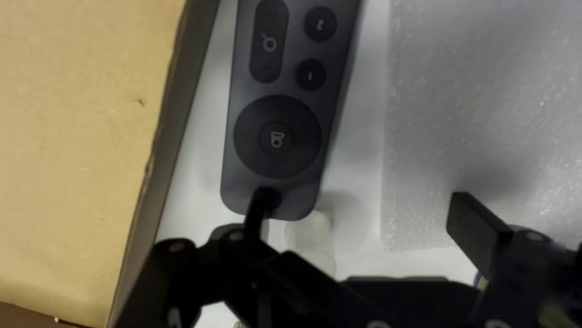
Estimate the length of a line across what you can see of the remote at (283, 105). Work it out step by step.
Actual size ≈ 4.6 cm
Endpoints: (229, 100), (336, 111)
Size in the image = sqrt((336 - 229)^2 + (111 - 100)^2) = 108 px
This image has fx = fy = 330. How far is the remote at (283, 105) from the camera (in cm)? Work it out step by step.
Depth = focal length * actual size / size in the image = 330 * 4.6 / 108 = 14.1 cm
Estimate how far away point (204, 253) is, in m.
0.11
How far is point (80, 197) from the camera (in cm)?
15.9
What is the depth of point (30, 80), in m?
0.14
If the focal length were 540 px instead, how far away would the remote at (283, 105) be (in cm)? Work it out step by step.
Depth = focal length * actual size / size in the image = 540 * 4.6 / 108 = 23.0 cm
